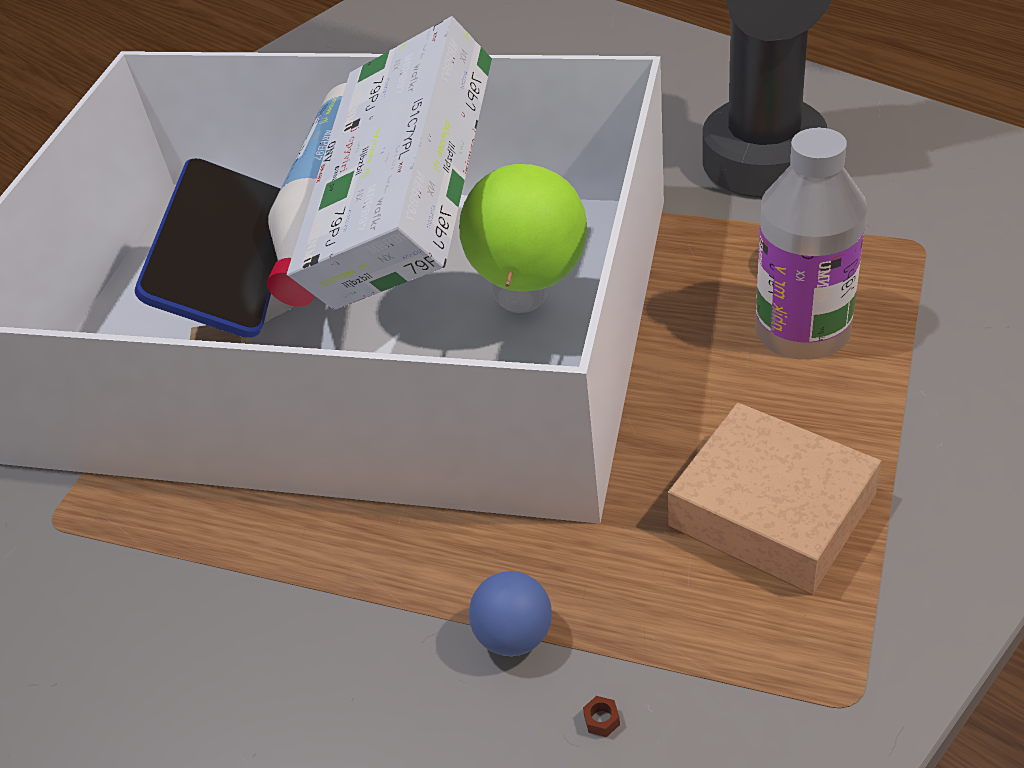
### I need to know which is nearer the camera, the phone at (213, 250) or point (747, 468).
point (747, 468)

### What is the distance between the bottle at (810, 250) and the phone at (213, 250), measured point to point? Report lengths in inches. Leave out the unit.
14.4

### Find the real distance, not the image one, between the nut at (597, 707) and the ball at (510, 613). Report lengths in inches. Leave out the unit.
2.5

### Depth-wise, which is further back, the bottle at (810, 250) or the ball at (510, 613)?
bottle

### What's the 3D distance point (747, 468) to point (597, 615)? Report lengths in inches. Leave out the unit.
4.5

